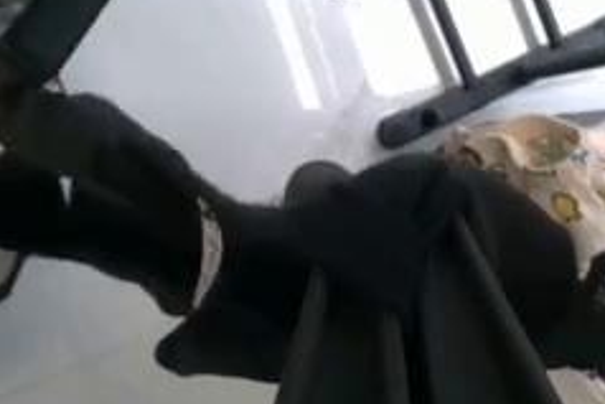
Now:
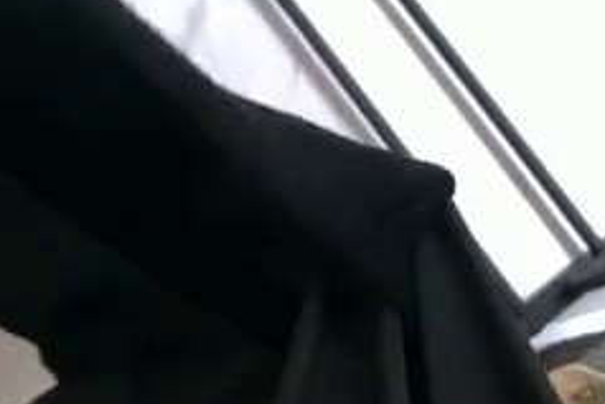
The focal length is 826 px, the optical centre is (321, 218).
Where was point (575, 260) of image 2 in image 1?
[533, 50]
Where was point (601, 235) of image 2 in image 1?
[563, 32]
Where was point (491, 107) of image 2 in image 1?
out of view
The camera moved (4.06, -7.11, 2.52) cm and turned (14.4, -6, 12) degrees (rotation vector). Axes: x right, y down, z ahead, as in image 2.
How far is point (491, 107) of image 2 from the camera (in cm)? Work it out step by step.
In image 1: out of view, so can't triangulate
Estimated depth ≈ 106.8 cm
